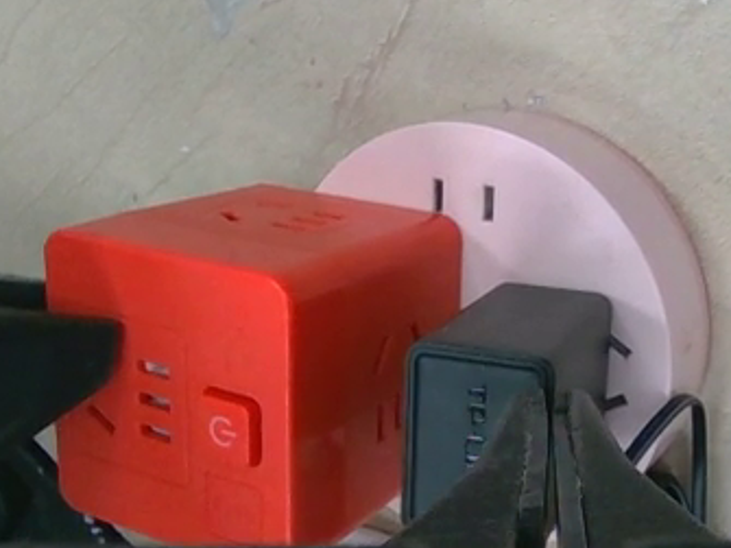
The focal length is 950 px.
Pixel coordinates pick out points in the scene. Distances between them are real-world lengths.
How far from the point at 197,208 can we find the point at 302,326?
52 millimetres

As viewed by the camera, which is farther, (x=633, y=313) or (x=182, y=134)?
(x=182, y=134)

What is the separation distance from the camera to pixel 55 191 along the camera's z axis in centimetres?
32.7

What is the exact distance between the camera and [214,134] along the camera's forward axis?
0.928 feet

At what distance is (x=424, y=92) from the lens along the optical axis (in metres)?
0.240

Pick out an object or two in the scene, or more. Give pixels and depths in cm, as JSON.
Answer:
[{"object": "red cube", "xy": [247, 352], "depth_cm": 17.1}, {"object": "black plug", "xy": [487, 363], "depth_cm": 15.3}]

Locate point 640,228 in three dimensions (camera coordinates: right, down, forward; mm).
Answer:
(57, -10, 192)

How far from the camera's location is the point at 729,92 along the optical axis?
0.640 feet

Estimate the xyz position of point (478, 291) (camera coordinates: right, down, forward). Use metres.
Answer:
(0.025, 0.004, 0.207)

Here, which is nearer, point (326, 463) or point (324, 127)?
point (326, 463)

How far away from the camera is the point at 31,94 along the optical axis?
0.322 meters

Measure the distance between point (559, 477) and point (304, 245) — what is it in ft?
0.287

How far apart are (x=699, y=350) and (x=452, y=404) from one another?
0.077 meters

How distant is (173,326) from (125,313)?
0.038 ft

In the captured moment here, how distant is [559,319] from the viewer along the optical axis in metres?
0.172

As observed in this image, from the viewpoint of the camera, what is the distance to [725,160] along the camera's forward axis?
0.653 feet

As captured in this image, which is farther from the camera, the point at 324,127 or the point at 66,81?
the point at 66,81

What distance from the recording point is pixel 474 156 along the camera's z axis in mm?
200
